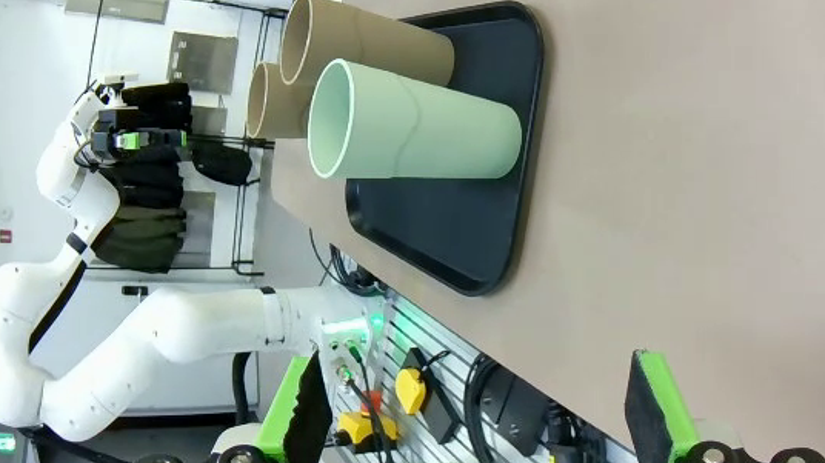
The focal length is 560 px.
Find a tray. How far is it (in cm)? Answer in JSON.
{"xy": [476, 225], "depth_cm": 51.1}
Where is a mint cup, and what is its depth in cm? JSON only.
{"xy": [416, 140], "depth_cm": 39.8}
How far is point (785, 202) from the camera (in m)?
0.277
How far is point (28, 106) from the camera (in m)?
3.151
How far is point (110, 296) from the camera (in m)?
3.810
